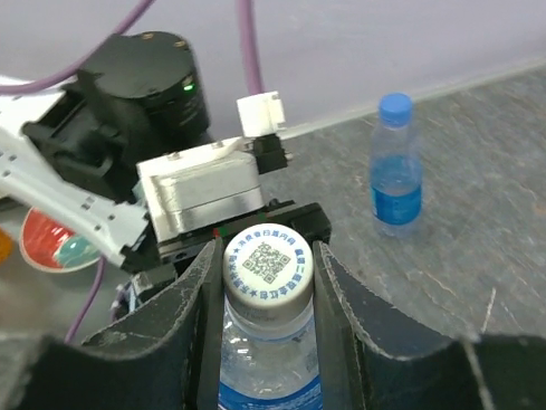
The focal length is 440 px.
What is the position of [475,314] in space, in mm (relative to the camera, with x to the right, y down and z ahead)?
(237, 128, 512)

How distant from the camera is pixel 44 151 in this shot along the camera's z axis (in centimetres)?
31.4

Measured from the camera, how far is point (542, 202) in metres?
0.577

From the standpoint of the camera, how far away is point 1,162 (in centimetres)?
45.3

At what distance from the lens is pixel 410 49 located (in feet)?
2.428

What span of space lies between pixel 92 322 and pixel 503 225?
1.885 ft

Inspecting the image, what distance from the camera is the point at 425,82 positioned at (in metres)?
0.800

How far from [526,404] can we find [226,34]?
696 mm

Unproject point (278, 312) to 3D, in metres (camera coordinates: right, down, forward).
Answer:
(0.002, 0.029, 0.120)

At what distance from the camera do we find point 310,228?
236 mm

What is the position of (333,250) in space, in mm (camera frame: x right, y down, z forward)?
(83, 62, 603)

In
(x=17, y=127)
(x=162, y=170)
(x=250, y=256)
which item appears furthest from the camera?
(x=17, y=127)

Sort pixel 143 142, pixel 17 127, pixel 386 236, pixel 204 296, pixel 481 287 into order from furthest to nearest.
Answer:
1. pixel 386 236
2. pixel 481 287
3. pixel 17 127
4. pixel 143 142
5. pixel 204 296

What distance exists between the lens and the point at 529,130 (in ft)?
2.135

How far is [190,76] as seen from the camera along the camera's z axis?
0.775 feet

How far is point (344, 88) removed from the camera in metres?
0.780

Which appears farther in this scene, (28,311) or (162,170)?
(28,311)

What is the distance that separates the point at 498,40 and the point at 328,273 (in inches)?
31.69

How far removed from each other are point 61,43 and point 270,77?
1.064 feet

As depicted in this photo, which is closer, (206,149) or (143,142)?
(206,149)

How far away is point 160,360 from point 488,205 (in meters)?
0.636

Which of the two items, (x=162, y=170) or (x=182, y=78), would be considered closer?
(x=162, y=170)

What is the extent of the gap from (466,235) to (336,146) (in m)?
0.248
